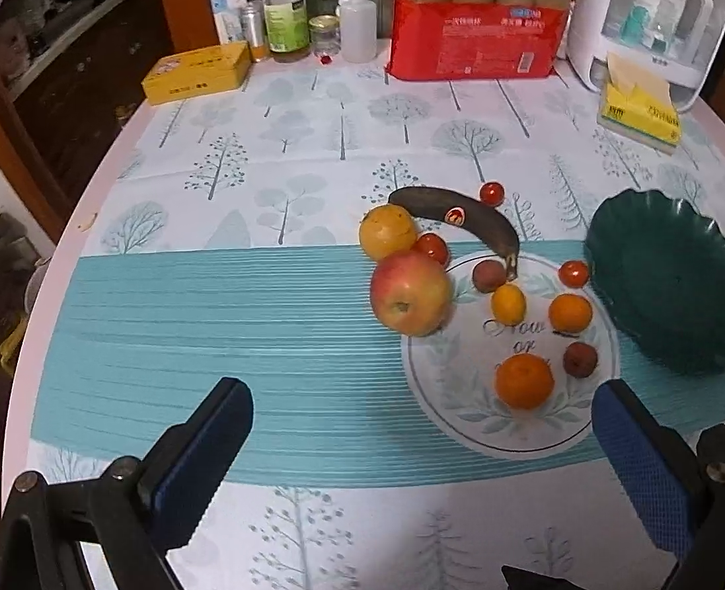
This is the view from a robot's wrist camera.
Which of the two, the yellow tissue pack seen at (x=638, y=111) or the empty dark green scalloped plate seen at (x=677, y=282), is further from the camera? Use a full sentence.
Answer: Comparing the empty dark green scalloped plate seen at (x=677, y=282) and the yellow tissue pack seen at (x=638, y=111), the more distant object is the yellow tissue pack.
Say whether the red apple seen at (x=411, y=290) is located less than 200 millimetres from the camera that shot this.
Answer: no
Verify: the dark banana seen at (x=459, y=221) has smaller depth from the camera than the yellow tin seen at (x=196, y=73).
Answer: yes
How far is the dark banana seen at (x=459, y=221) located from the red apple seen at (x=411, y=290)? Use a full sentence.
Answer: The actual distance between the dark banana seen at (x=459, y=221) and the red apple seen at (x=411, y=290) is close to 121 millimetres.
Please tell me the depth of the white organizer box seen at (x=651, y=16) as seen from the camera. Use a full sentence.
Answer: Seen from the camera, the white organizer box seen at (x=651, y=16) lies at a depth of 449 millimetres.
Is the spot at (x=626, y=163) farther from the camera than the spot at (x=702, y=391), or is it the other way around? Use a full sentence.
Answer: Seen from the camera, of the spot at (x=626, y=163) and the spot at (x=702, y=391) the further one is the spot at (x=626, y=163).
